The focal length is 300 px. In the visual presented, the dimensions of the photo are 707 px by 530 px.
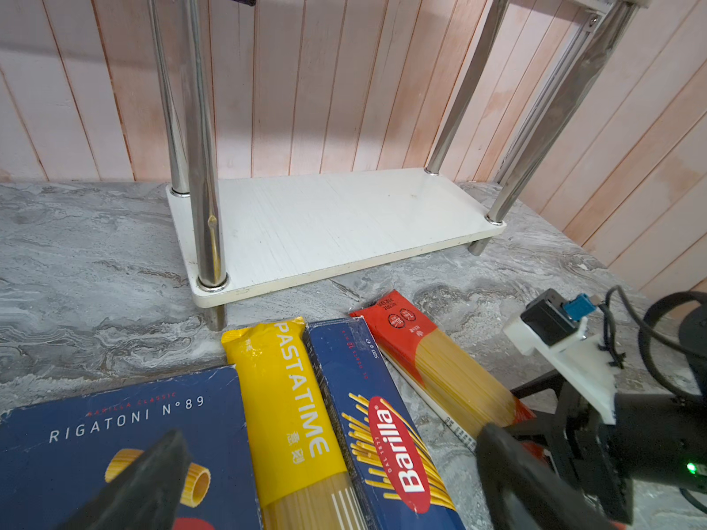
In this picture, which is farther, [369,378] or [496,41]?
[496,41]

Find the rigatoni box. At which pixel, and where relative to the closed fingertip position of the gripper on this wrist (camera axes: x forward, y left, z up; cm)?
(122, 426), offset (8.6, 14.2, -4.4)

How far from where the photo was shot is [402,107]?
25.36 inches

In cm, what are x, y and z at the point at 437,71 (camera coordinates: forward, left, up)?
(63.0, -16.8, 36.7)

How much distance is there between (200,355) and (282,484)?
0.147 metres

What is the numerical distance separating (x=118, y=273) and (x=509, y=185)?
55.6cm

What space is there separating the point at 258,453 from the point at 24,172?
547 mm

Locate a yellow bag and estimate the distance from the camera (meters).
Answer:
[286,390], 0.258 meters

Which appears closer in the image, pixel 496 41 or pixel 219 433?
pixel 219 433

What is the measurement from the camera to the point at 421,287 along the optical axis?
0.456 meters

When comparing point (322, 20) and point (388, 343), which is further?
point (322, 20)

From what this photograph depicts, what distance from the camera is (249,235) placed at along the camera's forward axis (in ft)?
1.120

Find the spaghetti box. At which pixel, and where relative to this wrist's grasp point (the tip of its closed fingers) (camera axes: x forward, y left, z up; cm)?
(356, 390), offset (17.8, -1.0, -5.4)

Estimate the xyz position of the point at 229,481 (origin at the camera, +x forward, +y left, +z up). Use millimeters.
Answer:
(173, 76, -124)

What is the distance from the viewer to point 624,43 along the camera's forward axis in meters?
0.662

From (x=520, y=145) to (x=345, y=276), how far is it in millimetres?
683

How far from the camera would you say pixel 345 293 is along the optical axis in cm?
40.8

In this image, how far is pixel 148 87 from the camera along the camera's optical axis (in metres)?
0.435

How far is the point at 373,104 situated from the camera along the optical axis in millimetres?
610

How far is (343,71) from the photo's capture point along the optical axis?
54.7cm
